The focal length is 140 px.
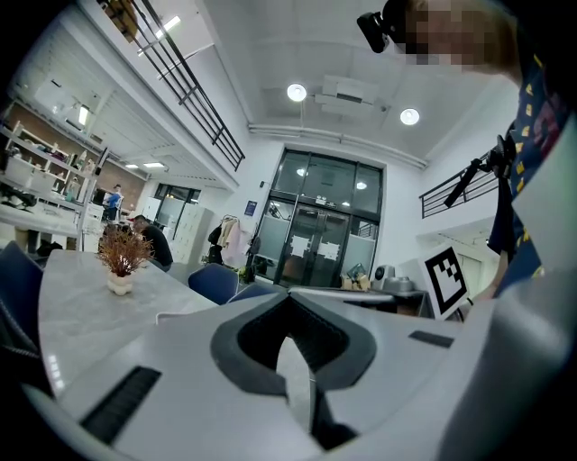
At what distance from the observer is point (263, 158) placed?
4131 mm

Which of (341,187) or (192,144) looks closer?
(192,144)

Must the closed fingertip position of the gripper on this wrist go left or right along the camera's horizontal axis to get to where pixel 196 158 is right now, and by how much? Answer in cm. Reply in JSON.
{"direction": "left", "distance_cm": 196.4}

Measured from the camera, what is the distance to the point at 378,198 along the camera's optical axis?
3.79m

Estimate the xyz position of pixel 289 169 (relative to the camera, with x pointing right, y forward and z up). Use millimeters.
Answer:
(65, 4315, 1965)

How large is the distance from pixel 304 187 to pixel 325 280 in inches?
110.55

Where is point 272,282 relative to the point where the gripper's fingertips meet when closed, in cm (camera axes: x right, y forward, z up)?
(-43.1, 354.0, -144.7)

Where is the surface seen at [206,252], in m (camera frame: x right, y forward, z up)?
(-2.397, 3.670, -0.708)

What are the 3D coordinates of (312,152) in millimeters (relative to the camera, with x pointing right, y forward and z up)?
(837, 4275, 2612)

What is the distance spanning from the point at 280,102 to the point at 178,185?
4822 millimetres

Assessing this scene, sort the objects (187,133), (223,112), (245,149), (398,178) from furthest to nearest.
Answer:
(245,149) > (398,178) > (223,112) > (187,133)

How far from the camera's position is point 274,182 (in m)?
4.20

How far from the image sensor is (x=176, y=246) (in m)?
3.37

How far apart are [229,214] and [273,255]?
1768 millimetres

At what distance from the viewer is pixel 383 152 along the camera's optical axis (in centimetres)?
348.2

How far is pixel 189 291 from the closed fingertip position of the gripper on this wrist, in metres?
0.77

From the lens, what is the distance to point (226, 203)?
3.94 m

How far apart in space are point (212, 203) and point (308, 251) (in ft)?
10.98

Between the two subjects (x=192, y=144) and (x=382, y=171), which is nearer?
(x=192, y=144)

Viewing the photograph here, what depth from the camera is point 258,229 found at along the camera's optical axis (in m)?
3.93

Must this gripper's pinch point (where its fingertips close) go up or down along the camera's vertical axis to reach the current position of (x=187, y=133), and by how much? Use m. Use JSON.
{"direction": "up", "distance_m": 1.857}

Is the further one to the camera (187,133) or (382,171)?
(382,171)

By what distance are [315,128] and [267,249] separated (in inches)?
162.82

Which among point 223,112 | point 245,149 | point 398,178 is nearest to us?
point 223,112

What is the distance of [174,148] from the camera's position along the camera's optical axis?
2335 millimetres

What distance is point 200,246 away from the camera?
3626 millimetres

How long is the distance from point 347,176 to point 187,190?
5927 millimetres
